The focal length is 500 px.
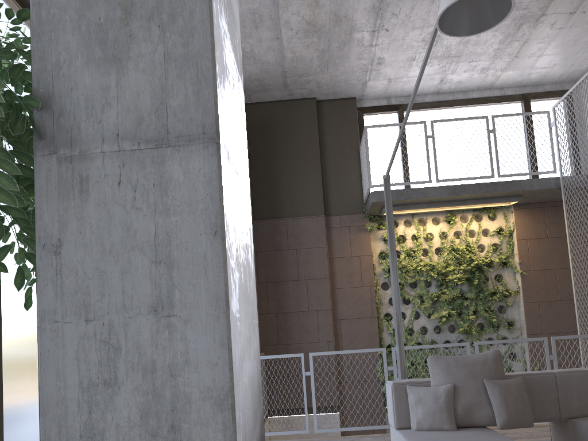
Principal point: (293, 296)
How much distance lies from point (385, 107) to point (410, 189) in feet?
6.51

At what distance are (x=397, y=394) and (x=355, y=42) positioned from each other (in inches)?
202

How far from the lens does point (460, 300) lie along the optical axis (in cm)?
808

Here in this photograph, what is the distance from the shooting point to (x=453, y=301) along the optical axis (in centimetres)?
811

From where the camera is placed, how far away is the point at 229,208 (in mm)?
1141

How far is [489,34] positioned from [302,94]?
2.87m

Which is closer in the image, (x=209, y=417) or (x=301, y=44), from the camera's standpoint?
(x=209, y=417)

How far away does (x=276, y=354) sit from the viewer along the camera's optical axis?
7.96 meters

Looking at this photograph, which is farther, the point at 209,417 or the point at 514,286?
the point at 514,286

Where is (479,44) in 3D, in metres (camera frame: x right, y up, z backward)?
(2.61, 3.54, -7.08)

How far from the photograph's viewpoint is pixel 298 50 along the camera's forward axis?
22.7ft

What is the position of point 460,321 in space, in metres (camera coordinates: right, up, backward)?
(2.64, -0.40, -8.00)

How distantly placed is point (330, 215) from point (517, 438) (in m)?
4.46

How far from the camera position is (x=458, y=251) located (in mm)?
8213

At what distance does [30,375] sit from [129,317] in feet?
12.0

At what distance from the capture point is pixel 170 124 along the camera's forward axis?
1075 mm

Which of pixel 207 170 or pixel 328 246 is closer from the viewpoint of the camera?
pixel 207 170

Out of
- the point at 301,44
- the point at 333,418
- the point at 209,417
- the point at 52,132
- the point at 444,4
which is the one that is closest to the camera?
the point at 209,417

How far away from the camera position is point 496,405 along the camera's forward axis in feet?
11.6

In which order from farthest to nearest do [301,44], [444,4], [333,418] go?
1. [333,418]
2. [301,44]
3. [444,4]

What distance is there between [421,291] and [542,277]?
188 centimetres

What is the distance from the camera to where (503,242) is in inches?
323

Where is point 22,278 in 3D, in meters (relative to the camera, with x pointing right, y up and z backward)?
(-0.62, 0.04, -1.15)
